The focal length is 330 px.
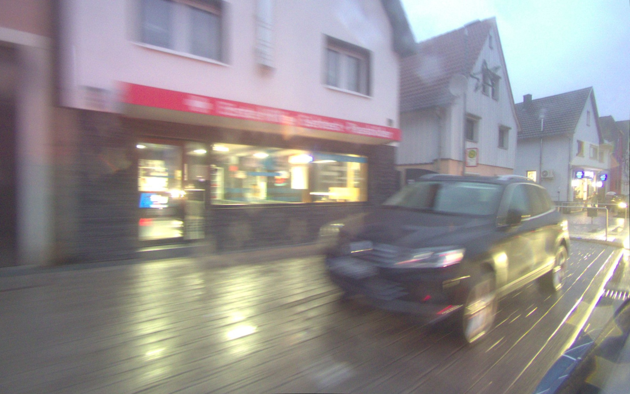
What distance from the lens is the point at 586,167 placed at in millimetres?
28071

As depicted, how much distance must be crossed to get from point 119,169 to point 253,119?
2.62 metres

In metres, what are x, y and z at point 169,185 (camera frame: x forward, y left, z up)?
(6.87, 2.97, 0.15)

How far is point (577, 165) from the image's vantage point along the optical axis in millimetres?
26473

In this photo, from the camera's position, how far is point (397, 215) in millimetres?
3653

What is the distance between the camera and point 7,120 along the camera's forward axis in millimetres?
5256

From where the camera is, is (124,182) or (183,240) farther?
(183,240)

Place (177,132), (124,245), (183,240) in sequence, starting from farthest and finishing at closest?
(183,240)
(177,132)
(124,245)

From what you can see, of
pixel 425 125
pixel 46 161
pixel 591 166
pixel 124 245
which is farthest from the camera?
pixel 591 166

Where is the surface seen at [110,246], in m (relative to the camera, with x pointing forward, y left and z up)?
(5.91, 3.64, -0.92)

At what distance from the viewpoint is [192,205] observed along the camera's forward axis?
7079mm

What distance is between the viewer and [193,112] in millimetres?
5967

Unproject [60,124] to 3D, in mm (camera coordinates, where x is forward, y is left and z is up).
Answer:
(5491, 4225, 1106)

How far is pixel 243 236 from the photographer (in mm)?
7221

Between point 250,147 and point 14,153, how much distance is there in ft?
13.5

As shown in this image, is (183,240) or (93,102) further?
(183,240)

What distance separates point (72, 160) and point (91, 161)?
10.9 inches

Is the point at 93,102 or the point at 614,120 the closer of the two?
the point at 93,102

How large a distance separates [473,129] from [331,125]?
438 inches

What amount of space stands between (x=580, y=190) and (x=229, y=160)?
31.7 m

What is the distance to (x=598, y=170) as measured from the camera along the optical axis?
30.3 m

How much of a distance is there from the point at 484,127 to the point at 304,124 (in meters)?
12.4

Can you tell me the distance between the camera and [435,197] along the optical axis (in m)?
5.60
